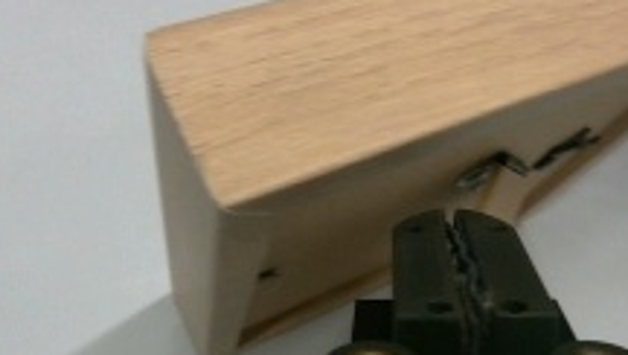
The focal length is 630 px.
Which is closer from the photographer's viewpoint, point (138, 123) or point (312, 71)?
point (312, 71)

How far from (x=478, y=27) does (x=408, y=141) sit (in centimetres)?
2.3

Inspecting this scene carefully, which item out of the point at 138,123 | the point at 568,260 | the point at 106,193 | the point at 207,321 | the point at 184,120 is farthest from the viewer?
the point at 138,123

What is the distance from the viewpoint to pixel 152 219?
22.5 centimetres

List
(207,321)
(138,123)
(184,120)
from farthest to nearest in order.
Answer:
(138,123), (207,321), (184,120)

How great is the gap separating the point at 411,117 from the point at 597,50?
35mm

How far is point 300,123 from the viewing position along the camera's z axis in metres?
0.088

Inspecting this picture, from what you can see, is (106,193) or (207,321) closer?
(207,321)

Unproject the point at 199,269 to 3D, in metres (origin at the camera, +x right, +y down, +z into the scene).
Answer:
(-0.021, 0.017, 0.118)

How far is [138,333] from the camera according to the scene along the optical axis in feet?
0.633

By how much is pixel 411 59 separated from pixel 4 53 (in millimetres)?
250

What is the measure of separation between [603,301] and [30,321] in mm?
180

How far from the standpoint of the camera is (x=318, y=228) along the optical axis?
11.8 cm

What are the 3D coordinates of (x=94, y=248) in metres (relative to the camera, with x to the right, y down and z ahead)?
(-0.071, 0.024, 0.216)

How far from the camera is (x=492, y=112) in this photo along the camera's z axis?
0.304ft

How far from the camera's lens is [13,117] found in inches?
10.37

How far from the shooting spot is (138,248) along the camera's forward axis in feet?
0.709

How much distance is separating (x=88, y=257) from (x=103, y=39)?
0.126 m

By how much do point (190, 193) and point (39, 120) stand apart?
19.0 cm

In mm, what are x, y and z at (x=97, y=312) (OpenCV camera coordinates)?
(-65, 42, 198)

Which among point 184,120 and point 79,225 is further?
point 79,225

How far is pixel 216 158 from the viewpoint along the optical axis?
0.276ft

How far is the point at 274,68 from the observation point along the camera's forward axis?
3.55 inches
